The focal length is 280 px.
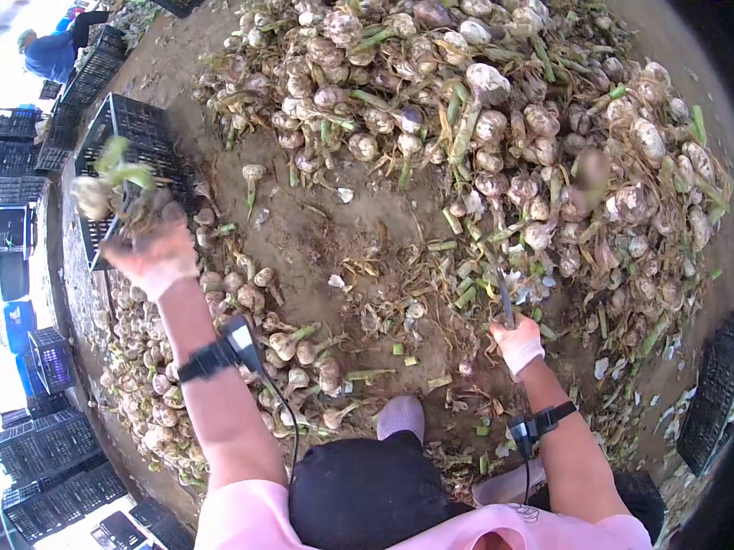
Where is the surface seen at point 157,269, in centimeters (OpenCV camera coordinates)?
(-24.3, -0.7, 26.2)

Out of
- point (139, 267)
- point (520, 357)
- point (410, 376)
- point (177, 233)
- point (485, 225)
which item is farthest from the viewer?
point (410, 376)

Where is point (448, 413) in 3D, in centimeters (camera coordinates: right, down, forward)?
(16.7, 27.2, 49.4)

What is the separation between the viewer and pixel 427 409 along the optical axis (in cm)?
49.8

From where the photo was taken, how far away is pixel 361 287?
0.523 m

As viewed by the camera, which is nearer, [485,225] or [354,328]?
[485,225]

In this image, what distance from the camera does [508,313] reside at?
409 millimetres

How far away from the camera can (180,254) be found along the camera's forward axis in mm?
280

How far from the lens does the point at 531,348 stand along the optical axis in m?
0.381

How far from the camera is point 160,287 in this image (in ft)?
0.865

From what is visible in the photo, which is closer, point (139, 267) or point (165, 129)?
point (139, 267)

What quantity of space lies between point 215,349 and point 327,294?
28.3 cm

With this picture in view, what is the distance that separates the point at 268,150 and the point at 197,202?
0.230 metres

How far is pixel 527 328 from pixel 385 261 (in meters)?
0.274

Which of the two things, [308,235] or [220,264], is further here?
[220,264]

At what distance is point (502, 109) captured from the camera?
323 millimetres

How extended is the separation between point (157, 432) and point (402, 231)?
76.6 cm

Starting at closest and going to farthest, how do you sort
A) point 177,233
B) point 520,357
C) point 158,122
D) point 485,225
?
1. point 177,233
2. point 520,357
3. point 485,225
4. point 158,122

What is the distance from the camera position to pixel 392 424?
0.478 metres

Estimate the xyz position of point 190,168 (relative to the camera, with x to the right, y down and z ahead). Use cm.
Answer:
(-46.7, -29.1, 60.8)

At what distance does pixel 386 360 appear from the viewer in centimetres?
52.1

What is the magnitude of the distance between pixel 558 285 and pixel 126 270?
646mm

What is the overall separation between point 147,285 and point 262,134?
1.457 feet
